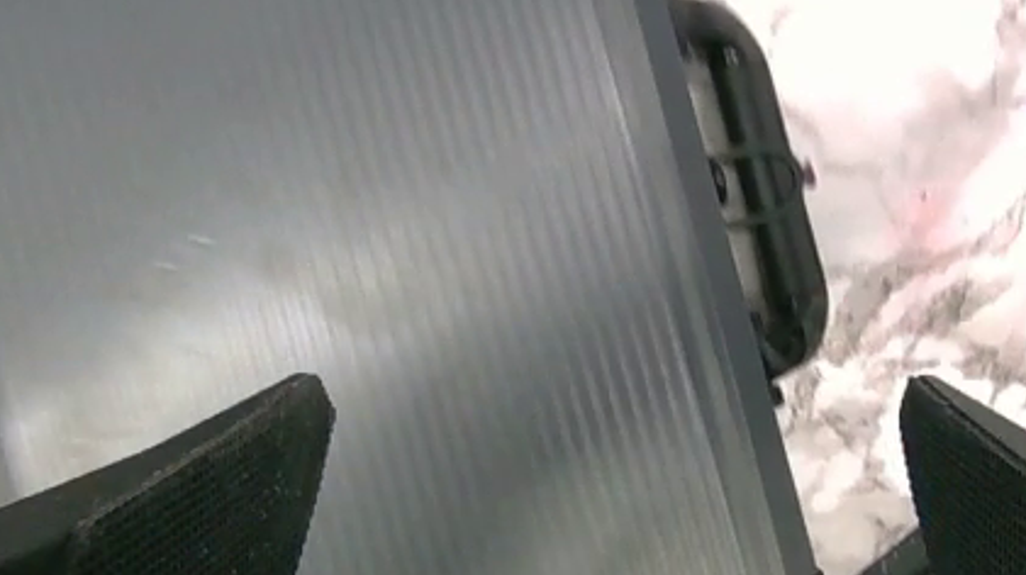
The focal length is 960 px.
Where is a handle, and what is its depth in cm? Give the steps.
Pixel: (759, 201)
Edges: (714, 0), (810, 358)
Apparent size = √((810 − 714)² + (358 − 0)²) = 371 px
Real size ≈ 13.6 cm
Depth = focal length × real size / apparent size = 960 × 13.6 / 371 = 35.2 cm
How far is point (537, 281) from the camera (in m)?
0.253
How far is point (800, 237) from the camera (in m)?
0.355
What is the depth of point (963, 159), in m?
0.393
